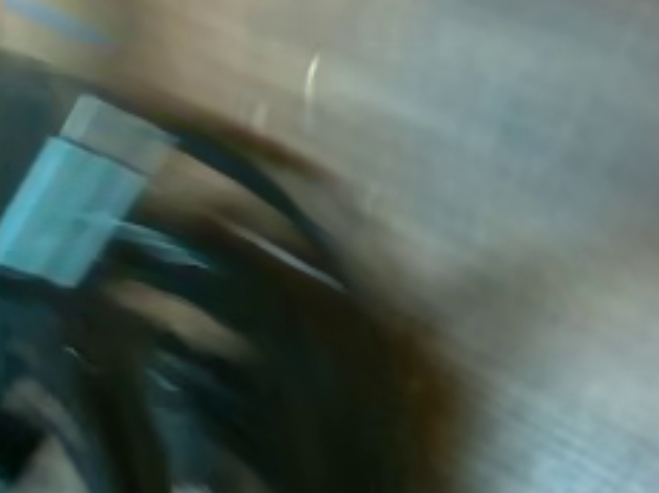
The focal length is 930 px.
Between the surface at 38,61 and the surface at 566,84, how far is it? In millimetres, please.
87 mm
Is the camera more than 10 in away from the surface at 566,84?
no
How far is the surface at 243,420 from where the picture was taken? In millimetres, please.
158 mm
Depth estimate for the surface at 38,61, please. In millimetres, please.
159 mm
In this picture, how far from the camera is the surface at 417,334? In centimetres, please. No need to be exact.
15 cm
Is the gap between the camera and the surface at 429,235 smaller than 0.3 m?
yes
